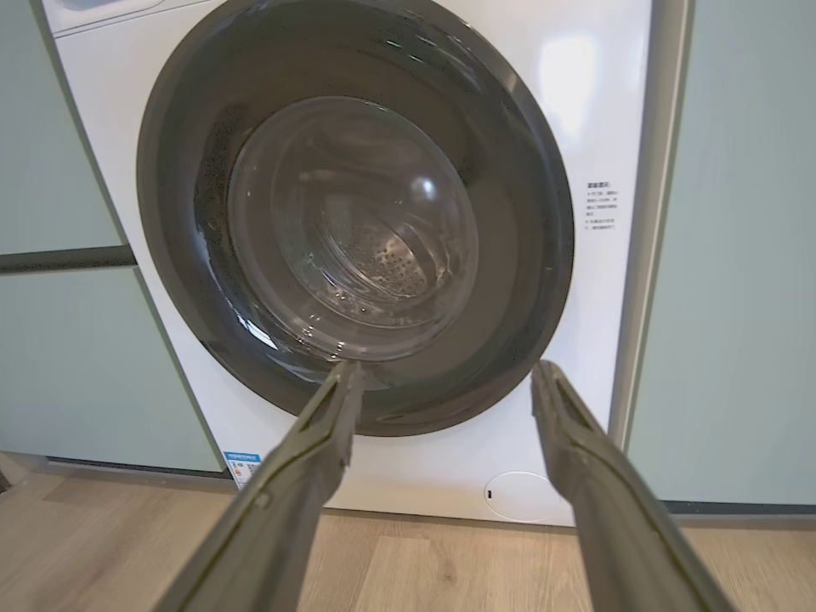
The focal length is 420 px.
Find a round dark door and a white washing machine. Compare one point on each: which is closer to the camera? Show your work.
Round dark door: pixel (351, 222), depth ≈ 50.5 cm
White washing machine: pixel (589, 111), depth ≈ 40.0 cm
Depths: 40.0 < 50.5
Closer: white washing machine
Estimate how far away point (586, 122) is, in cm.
40.4
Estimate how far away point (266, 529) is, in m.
0.066
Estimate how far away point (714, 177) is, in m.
0.422
